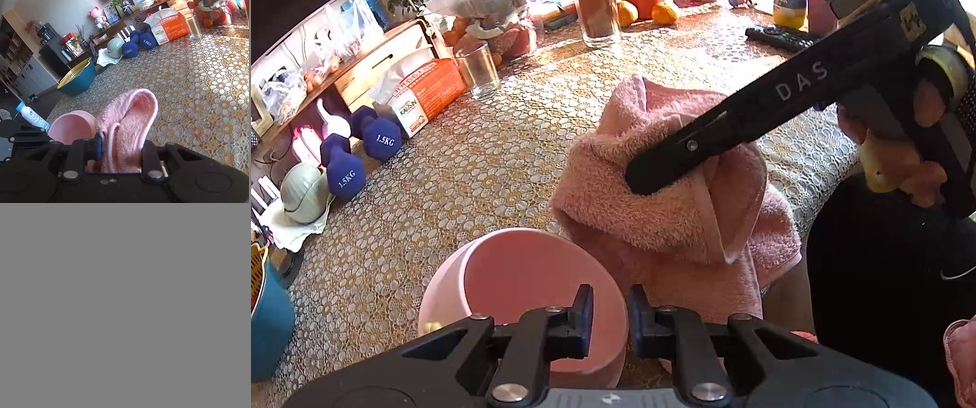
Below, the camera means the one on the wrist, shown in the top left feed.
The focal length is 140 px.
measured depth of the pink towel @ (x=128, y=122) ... 0.11 m
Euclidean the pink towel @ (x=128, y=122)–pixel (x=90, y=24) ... 2.36 m
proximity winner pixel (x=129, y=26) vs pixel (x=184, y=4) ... Pixel (x=184, y=4)
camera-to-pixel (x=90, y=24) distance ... 2.04 m
